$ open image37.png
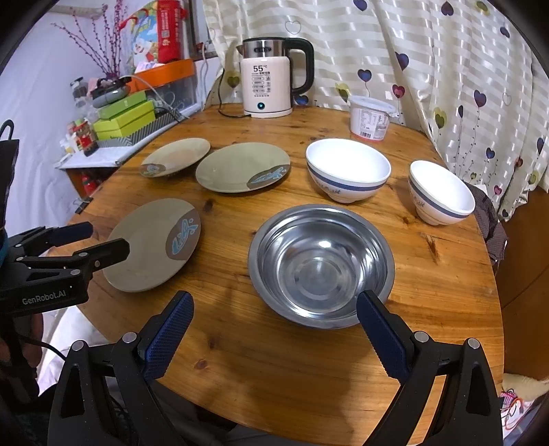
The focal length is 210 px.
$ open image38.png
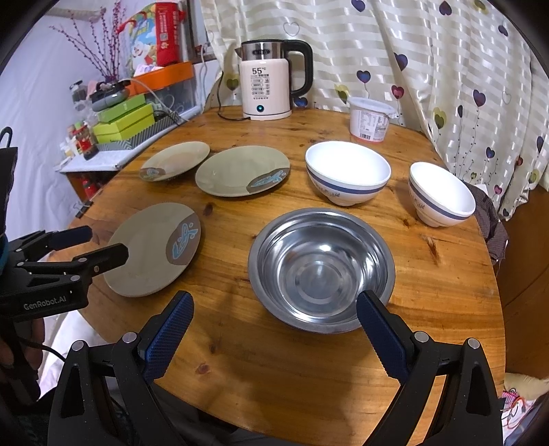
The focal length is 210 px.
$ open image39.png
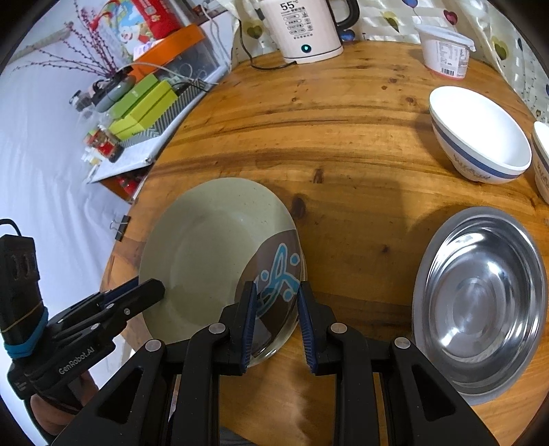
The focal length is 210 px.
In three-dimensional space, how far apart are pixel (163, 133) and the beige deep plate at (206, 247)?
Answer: 43.3 cm
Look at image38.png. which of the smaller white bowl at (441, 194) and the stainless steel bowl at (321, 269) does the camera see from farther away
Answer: the smaller white bowl
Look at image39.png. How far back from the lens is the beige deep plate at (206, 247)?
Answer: 17.3 cm
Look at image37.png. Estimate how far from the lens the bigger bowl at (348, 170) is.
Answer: 27.2 cm
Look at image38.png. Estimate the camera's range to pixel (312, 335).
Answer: 16.8 cm
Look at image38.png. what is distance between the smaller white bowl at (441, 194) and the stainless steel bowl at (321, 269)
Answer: 23.0 cm
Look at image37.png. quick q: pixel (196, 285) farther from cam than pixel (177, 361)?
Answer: yep
